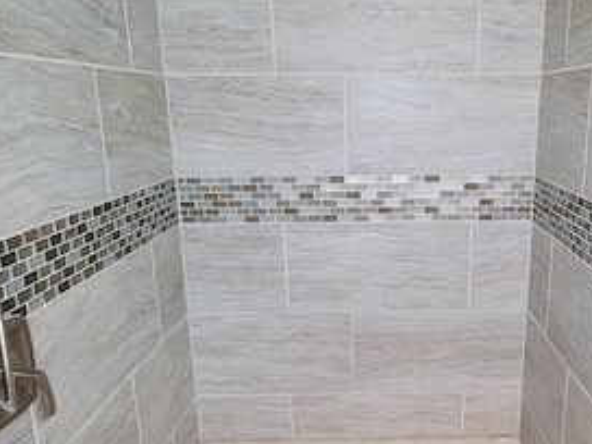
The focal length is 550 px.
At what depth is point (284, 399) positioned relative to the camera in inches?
70.2

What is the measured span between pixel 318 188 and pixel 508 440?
1.02 m

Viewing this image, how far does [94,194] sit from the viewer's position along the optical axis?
1.27 meters

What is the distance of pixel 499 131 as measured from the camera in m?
1.53

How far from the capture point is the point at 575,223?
1.22m

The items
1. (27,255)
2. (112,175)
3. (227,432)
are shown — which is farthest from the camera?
(227,432)

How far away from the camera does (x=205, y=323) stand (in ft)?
5.85

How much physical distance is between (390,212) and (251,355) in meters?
0.64

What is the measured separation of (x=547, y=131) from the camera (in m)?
1.42

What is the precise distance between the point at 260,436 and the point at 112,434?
64cm

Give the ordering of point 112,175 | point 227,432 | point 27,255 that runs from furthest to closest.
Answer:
point 227,432 > point 112,175 > point 27,255

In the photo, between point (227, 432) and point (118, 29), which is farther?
point (227, 432)

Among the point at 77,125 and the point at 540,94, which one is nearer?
the point at 77,125

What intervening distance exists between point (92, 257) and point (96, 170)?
7.4 inches

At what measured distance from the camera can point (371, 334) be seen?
170 cm

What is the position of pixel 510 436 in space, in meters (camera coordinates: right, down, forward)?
(0.72, 0.71, 1.68)

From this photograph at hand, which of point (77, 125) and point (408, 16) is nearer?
point (77, 125)

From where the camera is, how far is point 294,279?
5.59ft

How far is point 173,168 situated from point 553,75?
1092 millimetres

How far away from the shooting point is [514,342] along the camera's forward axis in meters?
1.63

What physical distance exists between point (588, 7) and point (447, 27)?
0.42 m

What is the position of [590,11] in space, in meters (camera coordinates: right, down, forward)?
(0.66, -0.46, 1.15)

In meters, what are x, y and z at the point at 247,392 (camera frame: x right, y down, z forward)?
(-0.14, 0.56, 1.80)
